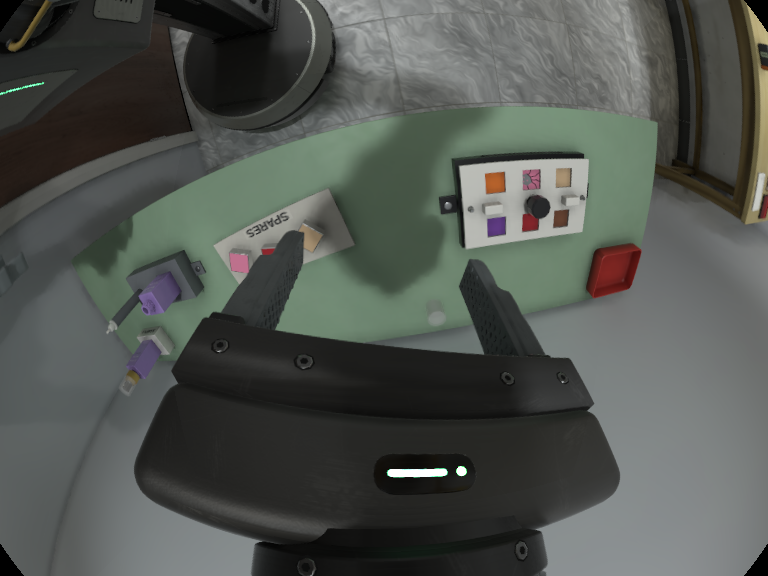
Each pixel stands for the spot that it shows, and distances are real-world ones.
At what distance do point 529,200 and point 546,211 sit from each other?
2.5cm

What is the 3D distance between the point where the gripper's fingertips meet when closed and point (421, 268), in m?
0.25

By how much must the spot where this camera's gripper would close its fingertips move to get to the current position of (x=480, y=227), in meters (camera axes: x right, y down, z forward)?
(0.119, -0.060, 0.175)

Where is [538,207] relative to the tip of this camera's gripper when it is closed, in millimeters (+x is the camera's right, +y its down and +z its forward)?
(180, -79, 130)

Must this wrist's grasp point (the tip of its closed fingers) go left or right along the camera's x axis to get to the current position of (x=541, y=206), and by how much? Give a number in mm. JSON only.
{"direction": "right", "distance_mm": 184}

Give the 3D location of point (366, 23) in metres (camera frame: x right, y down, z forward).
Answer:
(-0.065, -0.984, 0.700)

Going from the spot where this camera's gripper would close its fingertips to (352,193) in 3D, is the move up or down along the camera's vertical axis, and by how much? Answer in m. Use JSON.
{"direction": "up", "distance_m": 0.102}

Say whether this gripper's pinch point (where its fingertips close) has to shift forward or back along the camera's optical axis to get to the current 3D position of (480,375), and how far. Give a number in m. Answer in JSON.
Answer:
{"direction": "back", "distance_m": 0.088}

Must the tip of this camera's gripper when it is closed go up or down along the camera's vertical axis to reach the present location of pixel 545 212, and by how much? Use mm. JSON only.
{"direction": "up", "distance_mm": 75}

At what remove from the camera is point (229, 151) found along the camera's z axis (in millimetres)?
966

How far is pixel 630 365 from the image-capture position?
305mm

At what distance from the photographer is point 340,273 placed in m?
0.40

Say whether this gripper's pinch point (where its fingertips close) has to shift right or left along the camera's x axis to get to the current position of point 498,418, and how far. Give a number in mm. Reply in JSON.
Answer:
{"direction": "right", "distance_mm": 25}

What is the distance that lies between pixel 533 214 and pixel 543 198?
23 mm

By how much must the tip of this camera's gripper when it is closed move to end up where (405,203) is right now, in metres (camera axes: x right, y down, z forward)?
(0.026, -0.091, 0.187)

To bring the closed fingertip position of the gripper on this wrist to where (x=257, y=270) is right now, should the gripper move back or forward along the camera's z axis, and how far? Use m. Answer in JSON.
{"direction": "back", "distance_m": 0.048}

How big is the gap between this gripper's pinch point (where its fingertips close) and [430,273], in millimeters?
256

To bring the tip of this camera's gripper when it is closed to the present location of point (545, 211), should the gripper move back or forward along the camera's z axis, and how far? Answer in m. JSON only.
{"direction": "forward", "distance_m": 0.133}

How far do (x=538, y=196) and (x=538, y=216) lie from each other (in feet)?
0.08

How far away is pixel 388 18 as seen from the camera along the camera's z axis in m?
0.69
